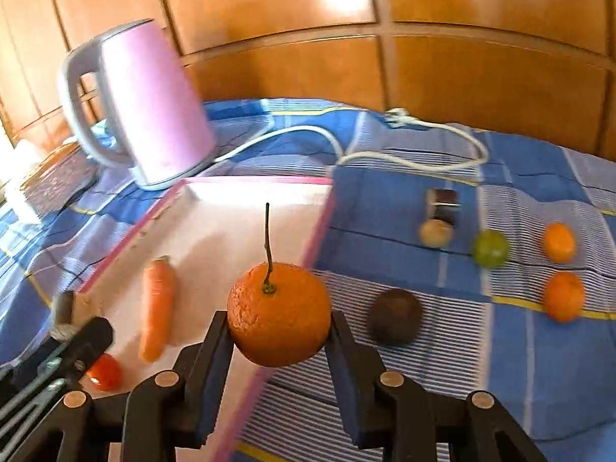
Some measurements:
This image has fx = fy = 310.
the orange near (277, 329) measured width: 3.6 centimetres
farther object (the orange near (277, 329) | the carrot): The carrot
